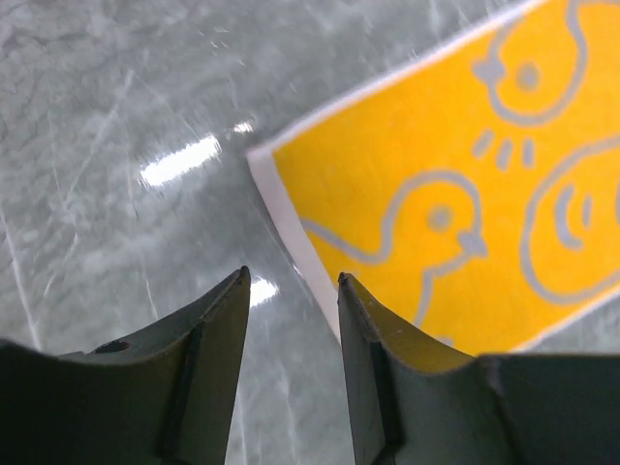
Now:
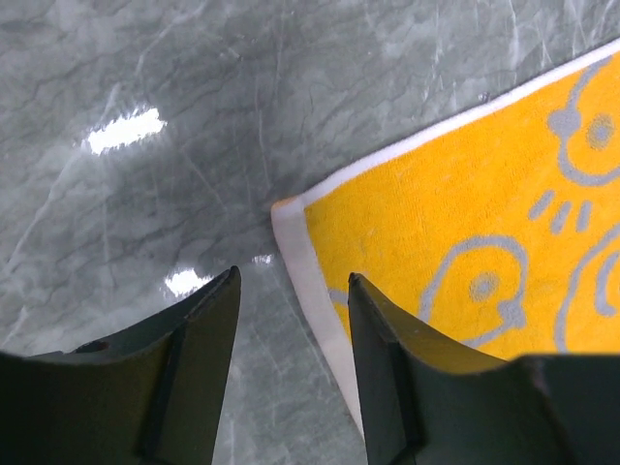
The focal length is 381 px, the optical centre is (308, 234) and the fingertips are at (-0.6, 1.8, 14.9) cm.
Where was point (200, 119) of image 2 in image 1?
[190, 91]
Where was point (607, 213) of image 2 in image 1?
[552, 149]
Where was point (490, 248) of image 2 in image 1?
[440, 184]
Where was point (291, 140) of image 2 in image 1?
[258, 101]
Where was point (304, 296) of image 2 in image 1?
[282, 228]
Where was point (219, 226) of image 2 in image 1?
[209, 170]
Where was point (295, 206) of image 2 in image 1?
[266, 150]
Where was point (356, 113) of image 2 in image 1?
[308, 78]
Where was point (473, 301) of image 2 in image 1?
[432, 232]
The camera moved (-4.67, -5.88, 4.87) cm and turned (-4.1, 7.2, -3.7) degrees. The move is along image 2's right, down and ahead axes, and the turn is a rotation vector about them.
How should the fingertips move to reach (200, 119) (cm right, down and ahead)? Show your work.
Match in image 1: (190, 91)
Lens distortion: small
With the camera's turn undone = (190, 91) rotated by (4.1, -7.2, 3.7) degrees = (142, 41)
Parallax in y = 41 - 119 = -78 px
Pixels from centre = 41 - 234 = -193 px
Depth = (focal length · move down - pixels from centre · move ahead) / parallax = (381 · (-5.88) - (-193) · 4.87) / (-78) = (-2240.28 - (-939.91)) / (-78) = -1300.37 / (-78) = 16.7 cm
Right of the camera = (x - centre x) · depth / focal length = (200 - 308) · 16.7 / 381 = -4.7 cm
Down from the camera = (y - centre y) · depth / focal length = (119 - 234) · 16.7 / 381 = -5.0 cm
From the fingertips = (right, down, depth) - fingertips = (-4.7, -5.0, 16.7) - (-0.6, 1.8, 14.9) = (-4.1, -6.8, 1.8) cm
Between the fingers? no
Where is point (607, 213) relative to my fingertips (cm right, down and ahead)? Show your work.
Match in image 1: (552, 149)
Lens distortion: small
With the camera's turn undone = (552, 149) rotated by (4.1, -7.2, 3.7) degrees = (498, 141)
Parallax in x = 498 - 607 = -109 px
Pixels from centre = 498 - 308 = 190 px
Depth = (focal length · move right - pixels from centre · move ahead) / parallax = (381 · (-4.67) - 190 · 4.87) / (-109) = (-1779.27 - 925.3) / (-109) = -2704.57 / (-109) = 24.8 cm
Right of the camera ≈ 19.8 cm
Down from the camera ≈ -1.4 cm
From the fingertips = (right, down, depth) - fingertips = (19.8, -1.4, 24.8) - (-0.6, 1.8, 14.9) = (20.4, -3.2, 9.9) cm
Between the fingers? no
